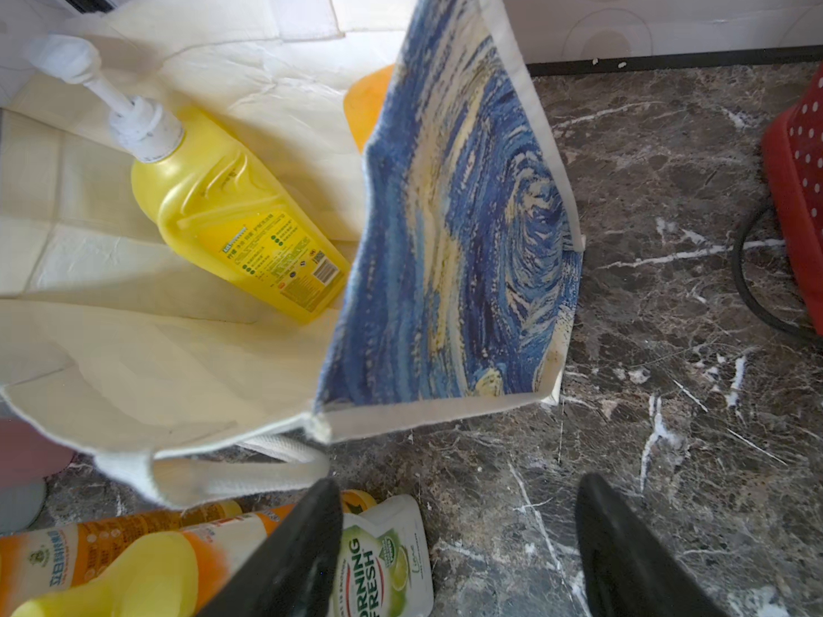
The gripper's remaining advance to be level with the soft canvas shopping bag seen at (457, 212) is 69 mm.
In the photo, the glossy yellow pump bottle seen at (223, 223) is found to the left of the gripper.
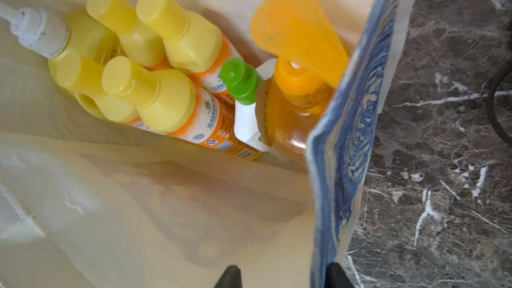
The gripper's remaining advance to be level with the yellow white-pump bottle seen at (73, 37) is 165 mm.
In the photo, the yellow white-pump bottle seen at (73, 37) is found to the left of the gripper.
